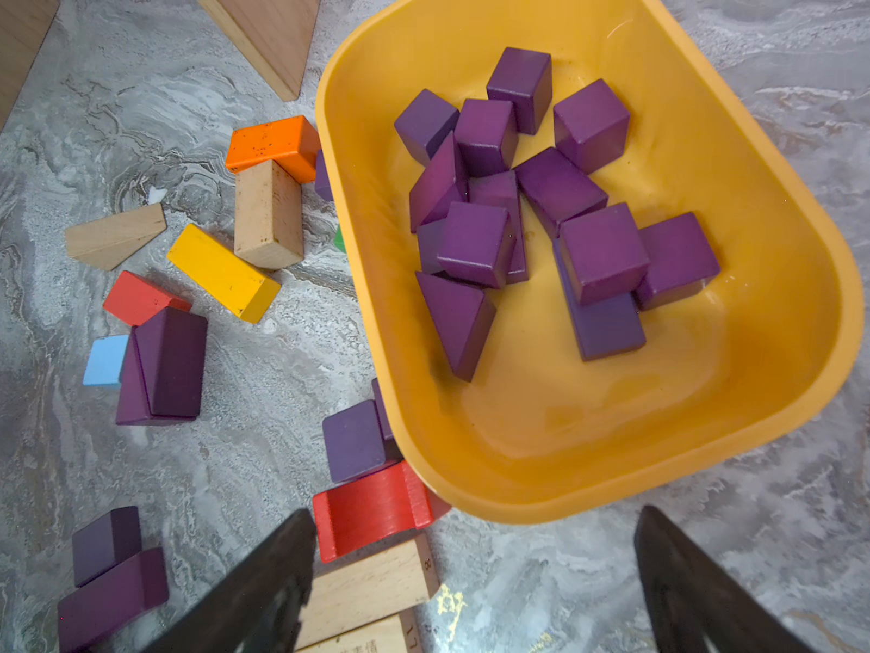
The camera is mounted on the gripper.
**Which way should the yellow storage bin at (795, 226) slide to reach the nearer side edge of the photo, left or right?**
right

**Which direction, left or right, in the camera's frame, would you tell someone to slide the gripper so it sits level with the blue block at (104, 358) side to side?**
left

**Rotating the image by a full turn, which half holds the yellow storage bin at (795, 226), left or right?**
right

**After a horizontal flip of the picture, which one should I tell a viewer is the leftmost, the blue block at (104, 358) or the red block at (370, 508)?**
the red block

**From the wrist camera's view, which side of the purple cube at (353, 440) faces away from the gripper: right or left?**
left

